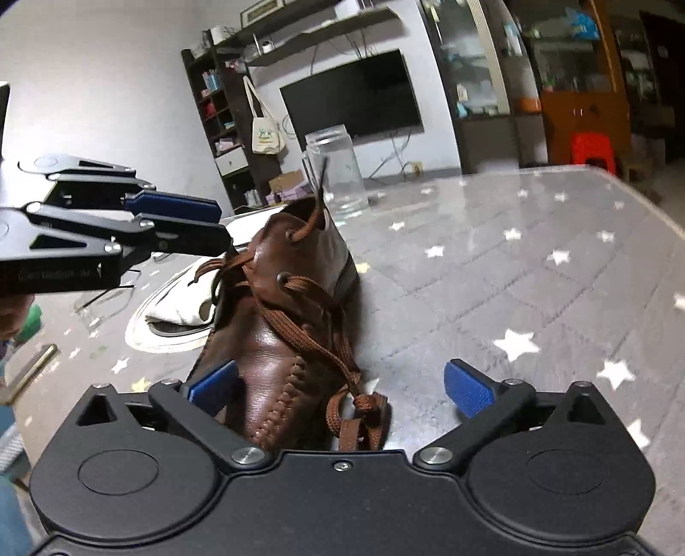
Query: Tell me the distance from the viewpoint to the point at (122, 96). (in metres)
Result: 1.615 metres
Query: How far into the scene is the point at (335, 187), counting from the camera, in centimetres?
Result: 51.2 centimetres
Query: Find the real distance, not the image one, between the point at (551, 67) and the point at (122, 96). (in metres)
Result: 3.105 metres
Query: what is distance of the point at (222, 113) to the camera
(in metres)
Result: 2.275 metres
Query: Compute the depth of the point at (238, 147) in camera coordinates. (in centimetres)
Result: 238.7 centimetres
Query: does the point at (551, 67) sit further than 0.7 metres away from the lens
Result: yes
